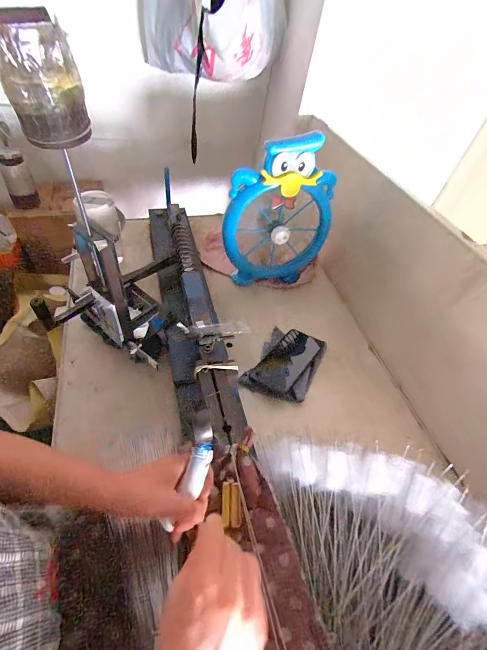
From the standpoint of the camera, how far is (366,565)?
367mm

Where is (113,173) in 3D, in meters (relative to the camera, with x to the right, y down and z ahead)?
(-0.534, -0.612, 1.291)

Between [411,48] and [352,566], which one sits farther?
[411,48]

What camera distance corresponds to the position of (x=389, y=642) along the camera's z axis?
0.345 m

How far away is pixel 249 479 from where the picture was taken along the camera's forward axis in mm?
415

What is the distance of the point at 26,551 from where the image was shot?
25.3 cm

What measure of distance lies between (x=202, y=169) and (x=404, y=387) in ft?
3.724

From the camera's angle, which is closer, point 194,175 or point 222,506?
point 222,506

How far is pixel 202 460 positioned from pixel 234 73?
95.5cm

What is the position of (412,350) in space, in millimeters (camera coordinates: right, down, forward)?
(316, 50, 627)

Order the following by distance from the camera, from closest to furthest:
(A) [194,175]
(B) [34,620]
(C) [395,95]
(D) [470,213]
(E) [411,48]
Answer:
(B) [34,620] → (E) [411,48] → (C) [395,95] → (A) [194,175] → (D) [470,213]

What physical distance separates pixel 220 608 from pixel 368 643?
0.245 meters

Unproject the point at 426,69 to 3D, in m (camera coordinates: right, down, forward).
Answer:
(0.568, -0.796, 1.064)

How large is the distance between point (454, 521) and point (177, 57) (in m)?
1.099

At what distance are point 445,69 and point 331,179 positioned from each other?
0.834 meters

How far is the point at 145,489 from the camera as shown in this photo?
0.332 meters

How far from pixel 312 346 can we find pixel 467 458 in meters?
0.299

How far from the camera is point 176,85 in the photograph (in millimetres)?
1008

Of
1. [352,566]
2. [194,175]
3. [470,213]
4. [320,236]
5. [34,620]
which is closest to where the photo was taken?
[34,620]

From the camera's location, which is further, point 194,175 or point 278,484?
point 194,175

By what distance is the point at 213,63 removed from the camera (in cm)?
79.1

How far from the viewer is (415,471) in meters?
0.359

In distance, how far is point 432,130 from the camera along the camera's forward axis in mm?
1261
